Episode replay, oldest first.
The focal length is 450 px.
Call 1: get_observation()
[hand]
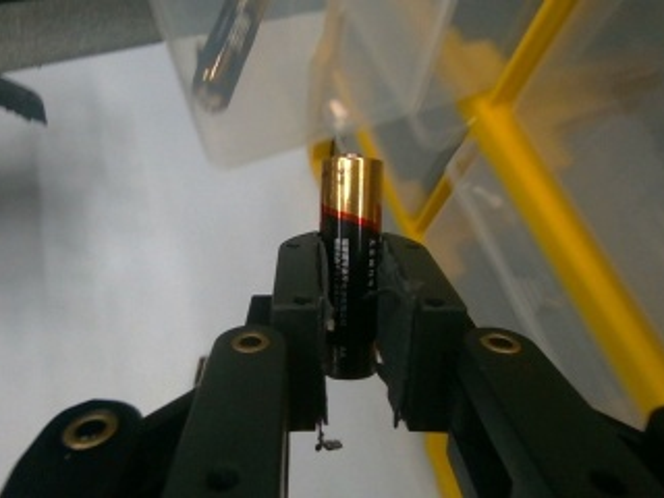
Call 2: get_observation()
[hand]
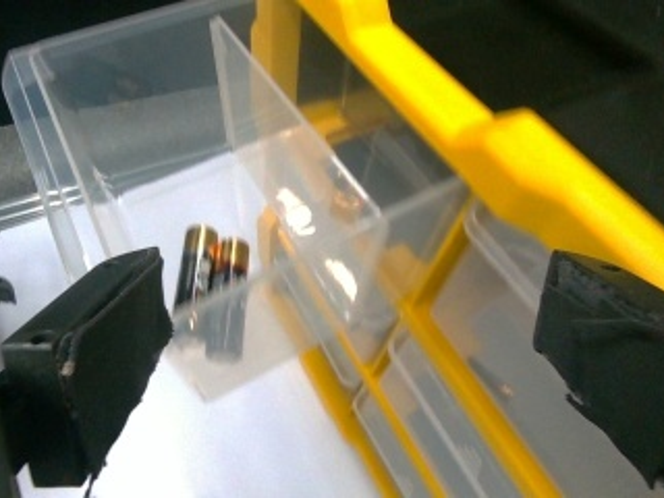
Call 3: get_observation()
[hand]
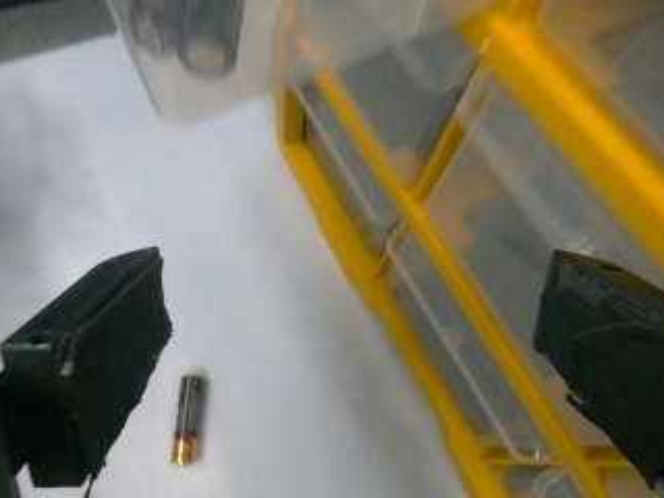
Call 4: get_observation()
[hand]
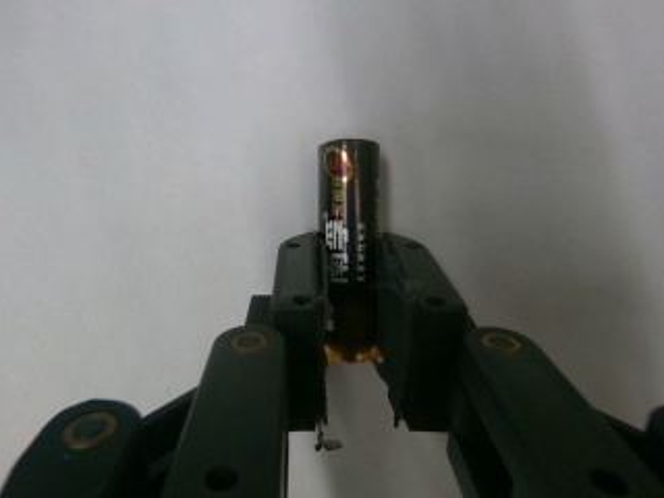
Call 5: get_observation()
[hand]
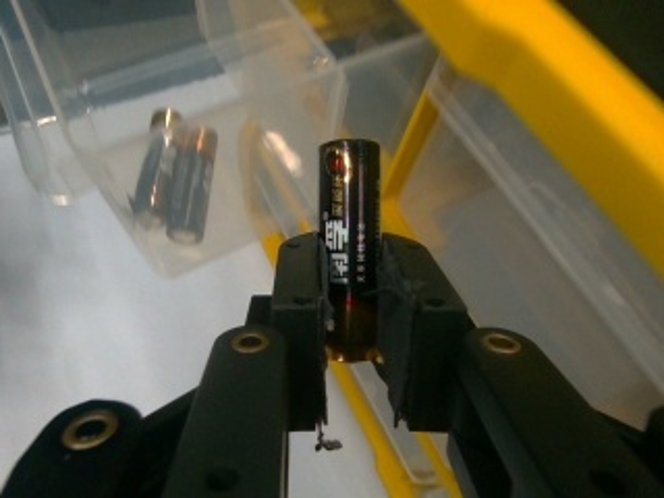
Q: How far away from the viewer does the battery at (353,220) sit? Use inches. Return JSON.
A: {"result_in": 3.6}
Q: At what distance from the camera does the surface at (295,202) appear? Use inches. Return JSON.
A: {"result_in": 6.6}
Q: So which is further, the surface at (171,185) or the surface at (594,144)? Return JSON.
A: {"result": "surface at (171,185)"}
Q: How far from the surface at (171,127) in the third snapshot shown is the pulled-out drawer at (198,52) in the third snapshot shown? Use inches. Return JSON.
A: {"result_in": 11.7}
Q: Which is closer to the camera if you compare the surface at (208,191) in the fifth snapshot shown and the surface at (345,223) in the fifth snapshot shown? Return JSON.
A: {"result": "surface at (345,223) in the fifth snapshot shown"}
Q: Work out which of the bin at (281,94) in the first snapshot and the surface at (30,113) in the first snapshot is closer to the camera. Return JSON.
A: {"result": "bin at (281,94) in the first snapshot"}
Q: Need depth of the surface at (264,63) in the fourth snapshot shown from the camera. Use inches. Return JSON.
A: {"result_in": 4.4}
